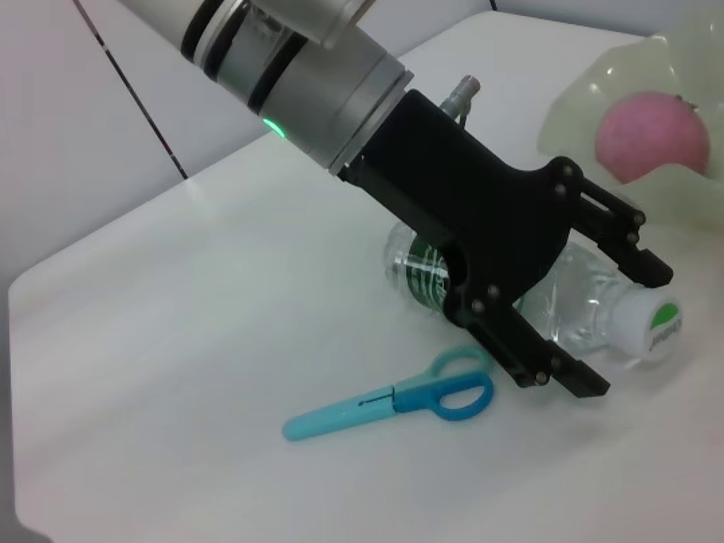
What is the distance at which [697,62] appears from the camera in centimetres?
54.8

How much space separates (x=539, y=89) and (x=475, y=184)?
39.6cm

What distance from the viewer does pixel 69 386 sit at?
60.7cm

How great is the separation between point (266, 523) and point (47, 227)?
0.510m

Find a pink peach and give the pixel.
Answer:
(653, 138)

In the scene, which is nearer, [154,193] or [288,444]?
[288,444]

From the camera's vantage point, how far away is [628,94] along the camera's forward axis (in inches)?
21.53

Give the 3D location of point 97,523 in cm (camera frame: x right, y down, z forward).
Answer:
(-15.0, 14.3, 46.8)

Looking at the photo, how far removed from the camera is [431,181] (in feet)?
1.083

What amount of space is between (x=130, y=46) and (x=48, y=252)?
0.729 feet

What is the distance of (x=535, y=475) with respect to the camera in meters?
0.371

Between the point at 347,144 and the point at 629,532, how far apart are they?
0.636ft

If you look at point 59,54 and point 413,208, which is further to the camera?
point 59,54

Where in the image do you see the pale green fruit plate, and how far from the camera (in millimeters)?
(593, 78), 552 millimeters

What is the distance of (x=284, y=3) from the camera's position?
0.285m

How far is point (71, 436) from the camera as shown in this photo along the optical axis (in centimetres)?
55.2

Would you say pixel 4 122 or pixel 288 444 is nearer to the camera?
pixel 288 444

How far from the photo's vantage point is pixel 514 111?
2.229ft

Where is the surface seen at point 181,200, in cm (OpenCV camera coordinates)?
(-18.1, -7.1, 81.8)
